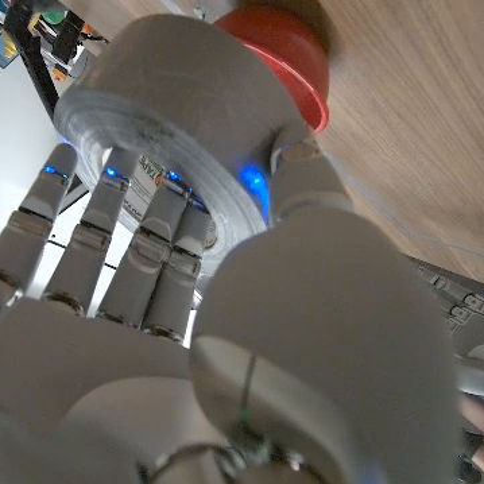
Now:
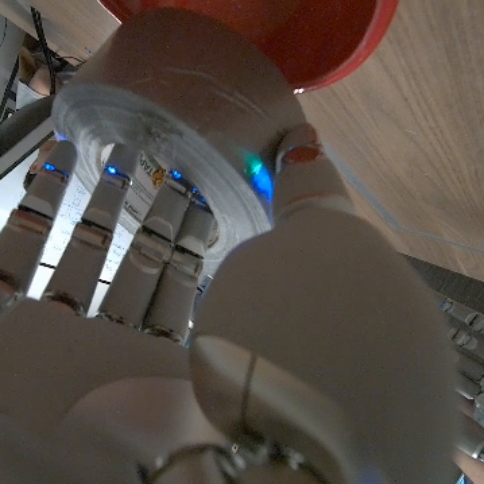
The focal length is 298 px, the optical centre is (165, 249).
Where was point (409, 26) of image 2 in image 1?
[362, 105]
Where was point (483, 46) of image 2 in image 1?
[397, 117]
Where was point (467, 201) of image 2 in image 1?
[438, 206]
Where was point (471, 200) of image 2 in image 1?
[439, 204]
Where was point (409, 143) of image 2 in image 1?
[387, 164]
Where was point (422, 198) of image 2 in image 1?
[412, 204]
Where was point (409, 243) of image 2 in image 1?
[423, 248]
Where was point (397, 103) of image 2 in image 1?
[371, 140]
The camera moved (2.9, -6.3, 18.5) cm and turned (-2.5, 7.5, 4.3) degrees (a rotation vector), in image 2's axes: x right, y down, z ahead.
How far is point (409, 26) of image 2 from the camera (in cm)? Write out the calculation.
In image 1: (362, 105)
Lens distortion: small, but non-square pixels can throw off triangulation
Depth ≈ 16.3 cm
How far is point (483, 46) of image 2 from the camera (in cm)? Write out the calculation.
In image 1: (397, 117)
Lens distortion: small, but non-square pixels can throw off triangulation
Depth ≈ 15.4 cm
